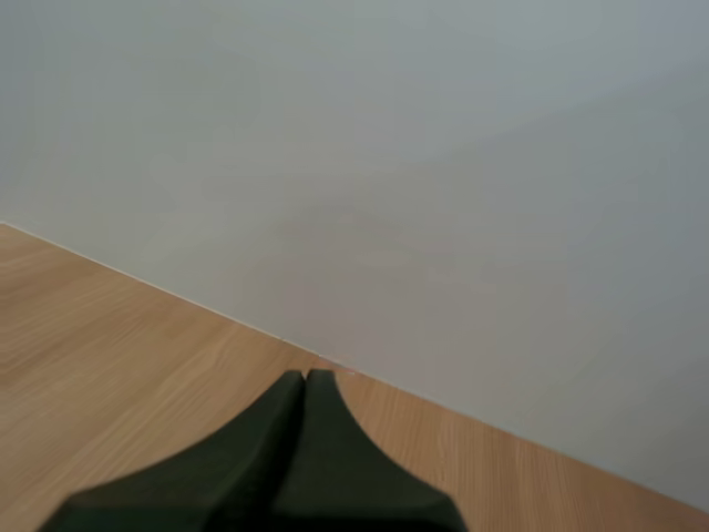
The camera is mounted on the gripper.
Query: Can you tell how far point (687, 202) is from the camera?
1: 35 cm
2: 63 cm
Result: 1
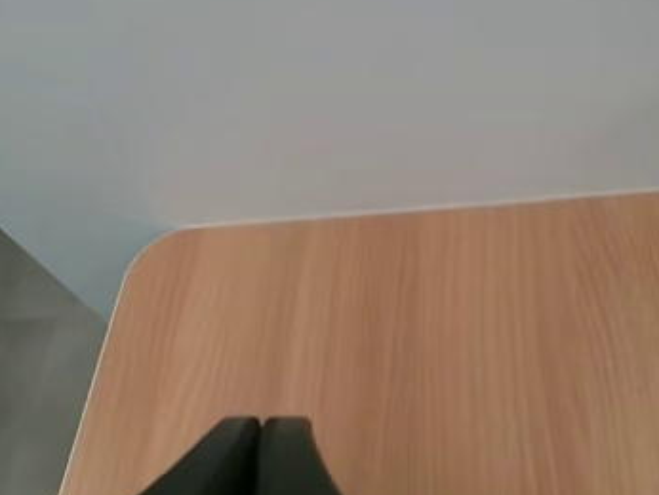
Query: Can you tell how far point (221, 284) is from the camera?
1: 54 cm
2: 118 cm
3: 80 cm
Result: 1
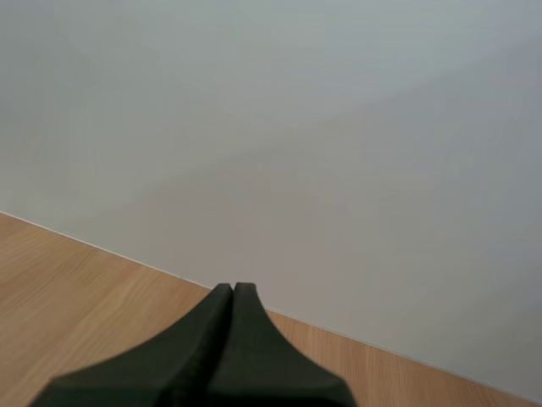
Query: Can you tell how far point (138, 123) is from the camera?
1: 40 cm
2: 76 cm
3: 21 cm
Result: 1
